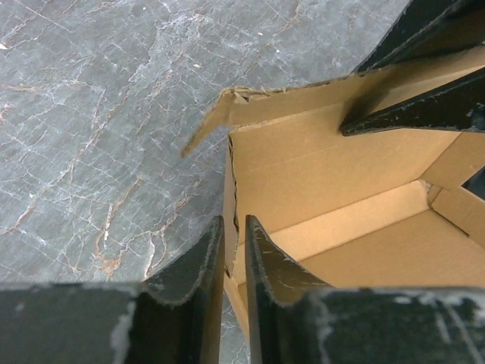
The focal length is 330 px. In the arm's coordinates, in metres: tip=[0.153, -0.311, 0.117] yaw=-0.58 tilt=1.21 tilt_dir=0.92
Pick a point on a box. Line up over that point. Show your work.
Box: pixel (359, 201)
Spot straight below the gripper: (210, 251)
Gap right in the image ≈ 0.122 m
Gap up in the image ≈ 0.042 m
Image right, in the arm's axes = (cos(yaw), sin(yaw)) = (cos(-0.58), sin(-0.58)) = (0.836, -0.548)
Image up, in the arm's axes = (-sin(yaw), cos(yaw)) = (0.548, 0.836)
Move = gap right * image right + gap up * image up = 0.122 * (0.836, -0.548) + 0.042 * (0.548, 0.836) = (0.125, -0.032) m
Goal = tip + move = (0.153, -0.311) + (0.125, -0.032) = (0.278, -0.343) m
Distance to move = sqrt(0.125^2 + (-0.032)^2) = 0.129 m
Lined up before the move (within 0.02 m)? 0.129 >= 0.02, so no
